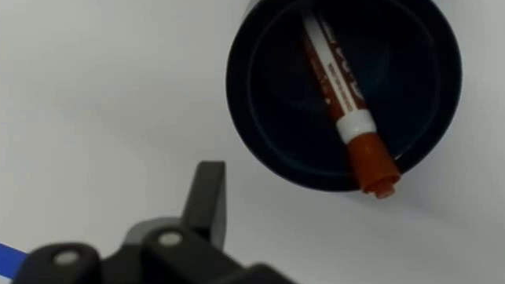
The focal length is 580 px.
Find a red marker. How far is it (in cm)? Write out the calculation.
Pixel: (342, 84)
Endpoints: (328, 114), (362, 97)
Size in pixels = √((362 − 328)² + (114 − 97)²) = 38 px
True size ≈ 1.7 cm
Depth = focal length × true size / size in pixels = 580 × 1.7 / 38 = 25.9 cm
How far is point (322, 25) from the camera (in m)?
0.287
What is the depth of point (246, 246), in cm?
38.2
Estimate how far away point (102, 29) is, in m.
0.329
